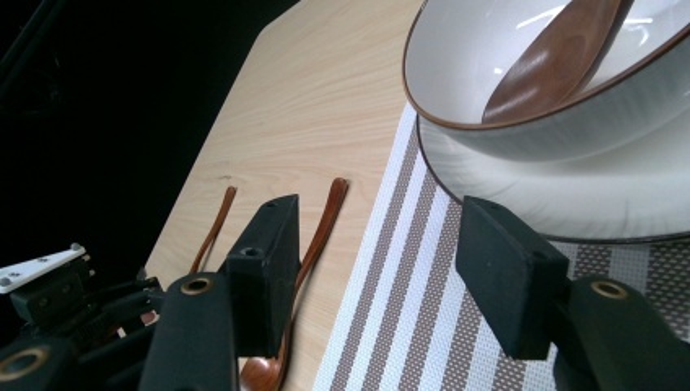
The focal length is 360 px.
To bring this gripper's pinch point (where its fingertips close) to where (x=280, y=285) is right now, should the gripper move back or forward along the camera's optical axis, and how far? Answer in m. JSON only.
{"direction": "back", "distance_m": 0.031}

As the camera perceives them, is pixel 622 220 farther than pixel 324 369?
No

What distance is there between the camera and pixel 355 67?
35.4 cm

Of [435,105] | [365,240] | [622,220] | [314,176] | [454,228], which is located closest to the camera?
[622,220]

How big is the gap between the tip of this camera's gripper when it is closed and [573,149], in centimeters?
6.9

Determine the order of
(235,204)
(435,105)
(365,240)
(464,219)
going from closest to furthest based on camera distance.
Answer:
(464,219) < (435,105) < (365,240) < (235,204)

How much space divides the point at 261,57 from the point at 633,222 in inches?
24.37

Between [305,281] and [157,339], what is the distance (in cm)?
21.6

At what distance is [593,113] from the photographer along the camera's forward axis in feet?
0.318

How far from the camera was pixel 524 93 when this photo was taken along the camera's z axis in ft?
0.463

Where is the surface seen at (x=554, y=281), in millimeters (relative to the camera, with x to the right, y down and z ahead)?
(41, 17, 68)

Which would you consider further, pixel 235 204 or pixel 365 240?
pixel 235 204

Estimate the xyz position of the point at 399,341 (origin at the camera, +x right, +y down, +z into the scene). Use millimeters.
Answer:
(29, 77, 187)

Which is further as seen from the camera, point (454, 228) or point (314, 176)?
point (314, 176)

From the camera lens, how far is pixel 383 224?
23.3cm

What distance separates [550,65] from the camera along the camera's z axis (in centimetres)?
13.4

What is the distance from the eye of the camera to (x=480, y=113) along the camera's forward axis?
16.0 cm

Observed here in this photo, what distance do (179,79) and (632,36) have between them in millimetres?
1290

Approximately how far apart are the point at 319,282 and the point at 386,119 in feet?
0.443

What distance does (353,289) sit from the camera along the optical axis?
228 mm

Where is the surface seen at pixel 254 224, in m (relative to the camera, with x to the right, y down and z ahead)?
(-0.022, 0.007, 0.085)

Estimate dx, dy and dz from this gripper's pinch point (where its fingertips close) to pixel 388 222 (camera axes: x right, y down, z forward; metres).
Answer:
(0.020, 0.011, 0.118)

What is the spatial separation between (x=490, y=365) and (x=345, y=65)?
310mm

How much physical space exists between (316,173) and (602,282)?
0.879ft

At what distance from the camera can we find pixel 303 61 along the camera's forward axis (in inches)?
18.48

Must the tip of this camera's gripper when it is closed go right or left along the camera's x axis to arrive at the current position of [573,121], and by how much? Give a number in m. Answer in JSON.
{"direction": "right", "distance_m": 0.056}

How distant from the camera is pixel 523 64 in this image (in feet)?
0.476
